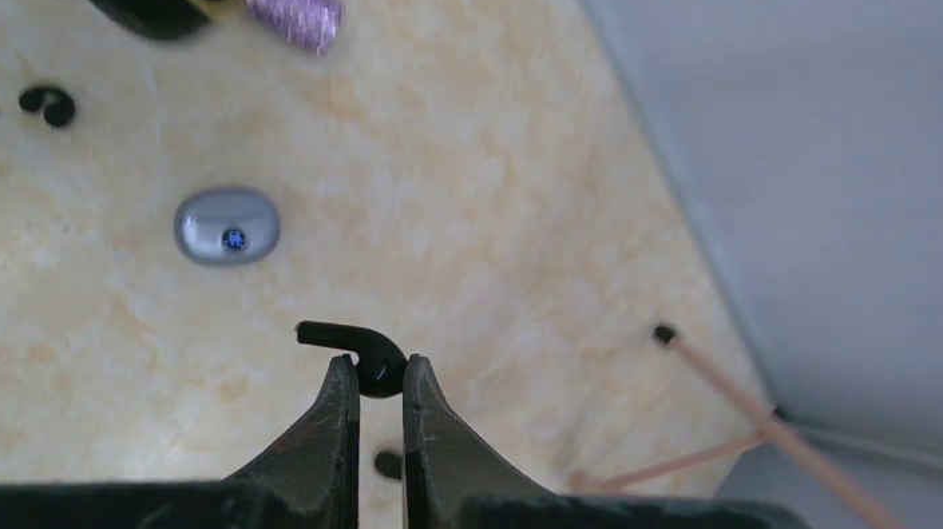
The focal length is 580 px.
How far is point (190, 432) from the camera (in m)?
0.364
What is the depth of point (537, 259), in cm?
49.1
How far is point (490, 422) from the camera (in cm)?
47.2
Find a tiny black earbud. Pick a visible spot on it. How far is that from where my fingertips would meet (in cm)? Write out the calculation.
Where the fingertips would meet: at (387, 367), depth ~ 14.9 cm
Tiny black earbud: at (42, 96), depth ~ 31.9 cm
Forward = object depth - fingertip depth = 31.9 - 14.9 = 17.0 cm
Right of the fingertips ~ -19.7 cm
Down from the fingertips ~ -12.7 cm
Straight-line distance = sqrt(forward**2 + right**2 + down**2) = sqrt(17.0**2 + (-19.7)**2 + (-12.7)**2) = 29.0 cm
